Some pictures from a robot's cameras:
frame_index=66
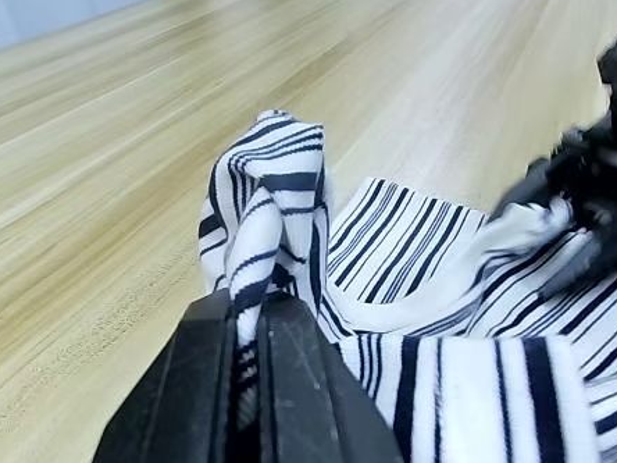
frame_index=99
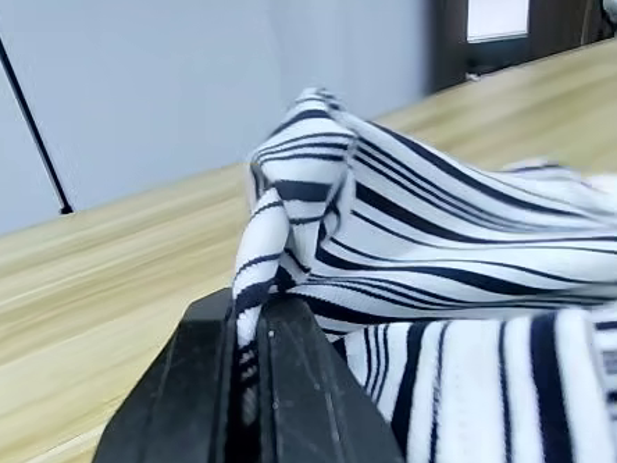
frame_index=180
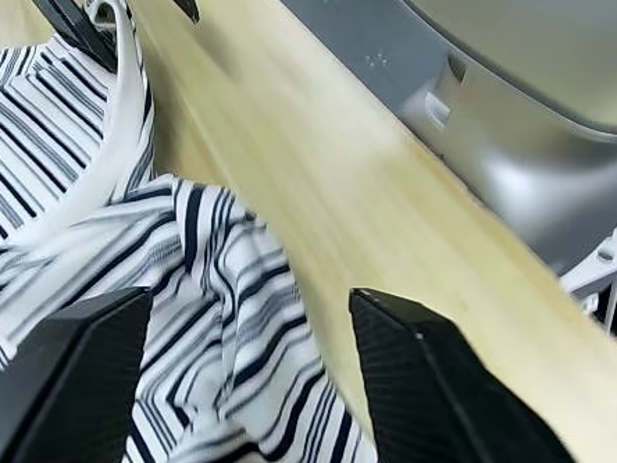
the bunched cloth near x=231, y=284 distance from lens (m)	0.161
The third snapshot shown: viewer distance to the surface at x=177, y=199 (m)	0.179
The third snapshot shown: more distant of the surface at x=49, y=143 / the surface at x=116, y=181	surface at x=49, y=143
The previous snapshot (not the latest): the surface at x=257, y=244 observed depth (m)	0.084
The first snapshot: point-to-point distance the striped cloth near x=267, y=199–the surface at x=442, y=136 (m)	0.309
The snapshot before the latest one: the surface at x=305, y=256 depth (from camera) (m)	0.093
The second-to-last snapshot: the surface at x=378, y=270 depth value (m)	0.113
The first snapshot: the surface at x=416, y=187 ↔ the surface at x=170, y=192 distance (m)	0.182
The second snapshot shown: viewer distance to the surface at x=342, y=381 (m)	0.062
